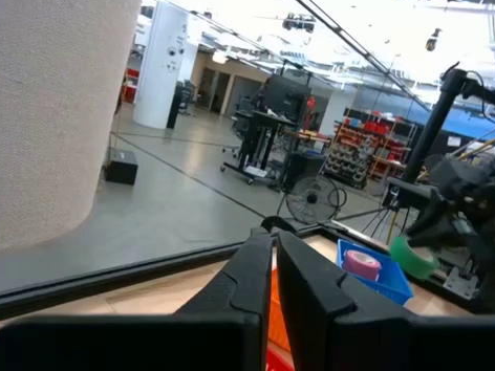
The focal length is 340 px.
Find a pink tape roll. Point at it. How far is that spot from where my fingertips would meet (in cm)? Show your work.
Where the fingertips would meet: at (274, 245), depth ≈ 11.0 cm
Pink tape roll: at (360, 264), depth ≈ 57.7 cm
Ahead = object depth - fingertip depth = 57.7 - 11.0 = 46.7 cm
Right of the fingertips ≈ 18.9 cm
Down from the fingertips ≈ 11.6 cm
Total distance = √(ahead² + right² + down²) = √(46.7² + 18.9² + 11.6²) = 51.7 cm
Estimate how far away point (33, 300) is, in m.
0.341
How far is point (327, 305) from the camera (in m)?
0.062
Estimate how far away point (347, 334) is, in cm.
5.2
